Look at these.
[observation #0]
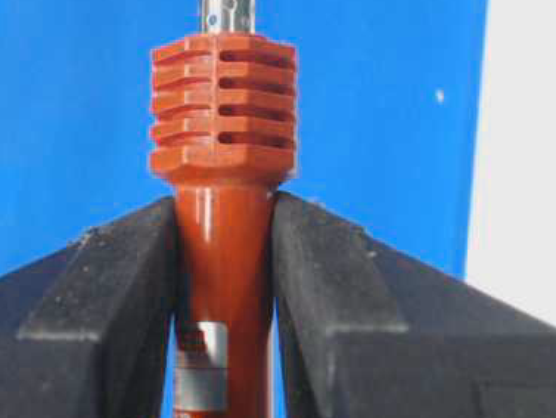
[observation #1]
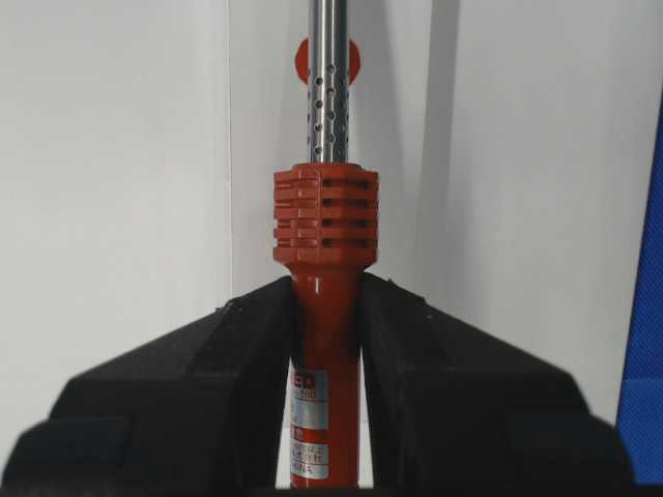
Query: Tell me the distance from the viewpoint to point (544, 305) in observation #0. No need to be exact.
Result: It's roughly 325 mm from the lens.
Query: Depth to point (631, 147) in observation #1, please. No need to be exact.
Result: Approximately 228 mm.
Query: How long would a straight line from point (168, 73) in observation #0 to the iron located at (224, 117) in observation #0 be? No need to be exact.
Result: Looks like 13 mm.
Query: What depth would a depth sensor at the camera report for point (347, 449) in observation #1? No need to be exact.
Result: Depth: 153 mm.
